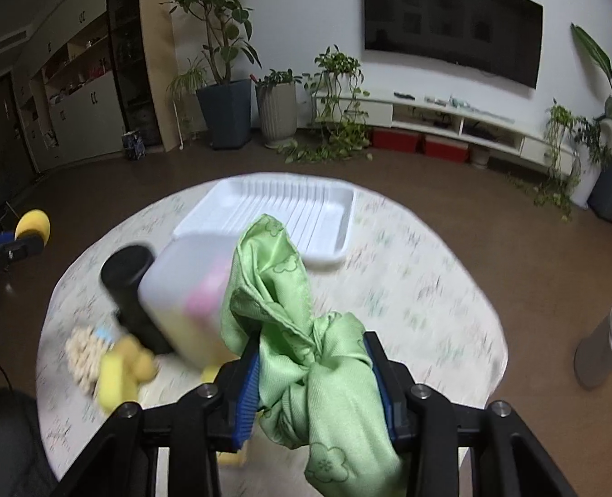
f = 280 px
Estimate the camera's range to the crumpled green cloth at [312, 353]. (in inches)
4.0 in
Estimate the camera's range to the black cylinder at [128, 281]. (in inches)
8.7 in
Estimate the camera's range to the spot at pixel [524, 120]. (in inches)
58.3 in
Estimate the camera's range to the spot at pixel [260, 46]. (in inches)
66.2 in
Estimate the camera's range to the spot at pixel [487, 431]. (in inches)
2.1 in
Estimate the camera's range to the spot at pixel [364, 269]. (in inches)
14.6 in
